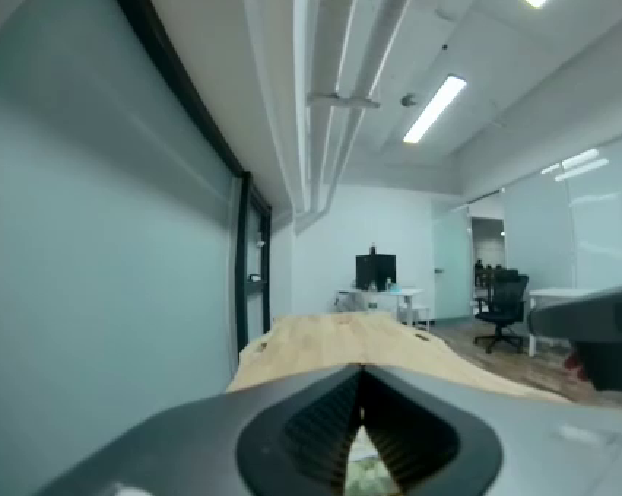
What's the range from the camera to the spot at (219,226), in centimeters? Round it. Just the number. 144
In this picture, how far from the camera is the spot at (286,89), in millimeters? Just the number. 1114
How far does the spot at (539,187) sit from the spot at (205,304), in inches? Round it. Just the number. 160
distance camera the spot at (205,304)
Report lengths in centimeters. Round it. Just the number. 121
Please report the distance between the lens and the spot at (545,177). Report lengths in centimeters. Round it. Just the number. 192
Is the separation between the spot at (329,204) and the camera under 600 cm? yes
